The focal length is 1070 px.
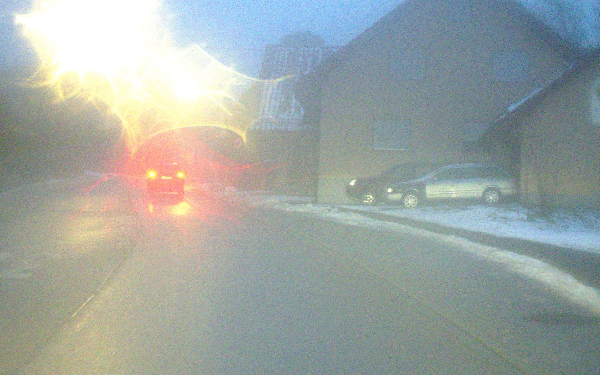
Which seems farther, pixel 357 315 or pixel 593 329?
pixel 357 315

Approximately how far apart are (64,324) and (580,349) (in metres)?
4.90

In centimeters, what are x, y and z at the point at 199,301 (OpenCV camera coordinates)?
(-111, 132, 1206)

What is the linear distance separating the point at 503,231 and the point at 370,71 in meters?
18.2

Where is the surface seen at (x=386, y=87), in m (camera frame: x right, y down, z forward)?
(3.41, -3.68, 41.53)

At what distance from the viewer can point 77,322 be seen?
10430 mm

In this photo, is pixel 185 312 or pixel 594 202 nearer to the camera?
pixel 185 312

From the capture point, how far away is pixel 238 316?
1118 centimetres

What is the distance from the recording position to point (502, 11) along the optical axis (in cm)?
4133

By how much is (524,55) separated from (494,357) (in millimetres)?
33528

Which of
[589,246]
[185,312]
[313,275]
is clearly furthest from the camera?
[589,246]

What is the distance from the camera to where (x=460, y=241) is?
22.6 meters

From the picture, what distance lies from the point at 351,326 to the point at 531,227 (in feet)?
50.5

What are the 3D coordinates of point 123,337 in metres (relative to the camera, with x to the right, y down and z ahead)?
(-1.58, 1.39, 9.73)

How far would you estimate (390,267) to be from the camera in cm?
1688

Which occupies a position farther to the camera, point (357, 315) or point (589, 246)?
point (589, 246)

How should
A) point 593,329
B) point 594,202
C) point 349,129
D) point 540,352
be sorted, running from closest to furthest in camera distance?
point 540,352
point 593,329
point 594,202
point 349,129

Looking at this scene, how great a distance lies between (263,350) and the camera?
912 cm

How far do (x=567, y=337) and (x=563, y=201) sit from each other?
66.6 feet

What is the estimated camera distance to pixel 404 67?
41555 millimetres

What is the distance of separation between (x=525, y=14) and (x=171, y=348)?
34265 mm

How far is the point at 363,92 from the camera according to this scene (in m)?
41.6

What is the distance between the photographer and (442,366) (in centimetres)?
848
